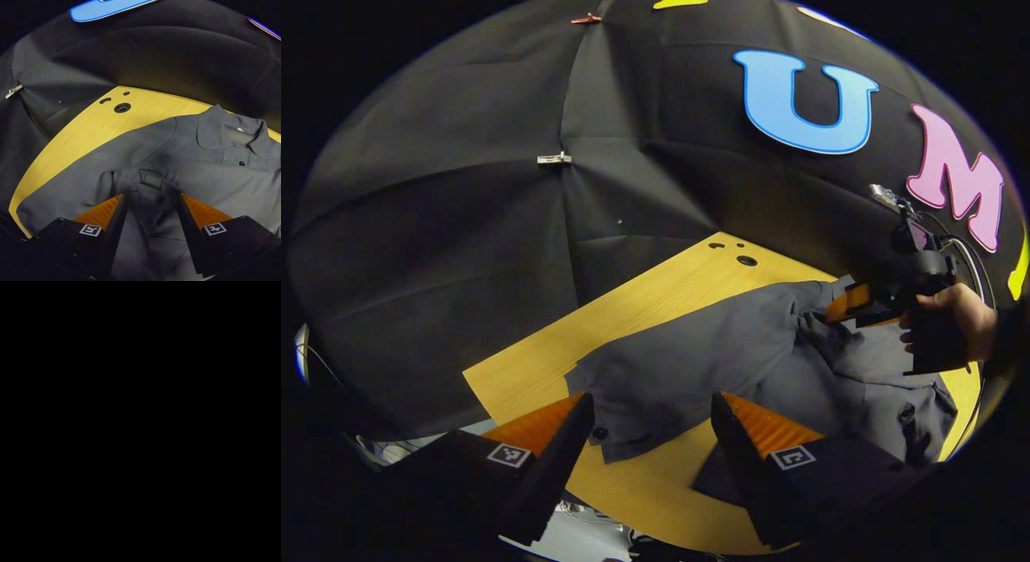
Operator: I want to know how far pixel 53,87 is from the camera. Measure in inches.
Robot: 16.4
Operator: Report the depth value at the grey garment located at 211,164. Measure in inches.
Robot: 7.7
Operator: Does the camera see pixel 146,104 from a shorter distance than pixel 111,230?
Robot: no
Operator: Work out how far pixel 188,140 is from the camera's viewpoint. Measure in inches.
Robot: 9.1
